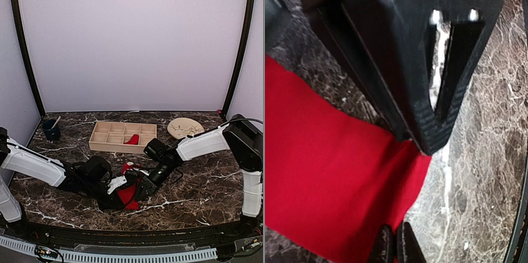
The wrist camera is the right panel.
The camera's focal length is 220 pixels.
Measured against the claw, the red sock at pixel (309, 155) lies left.
Moving straight along its axis, the tool tip reaches the level of the red sock at pixel (309, 155) after 30 millimetres.
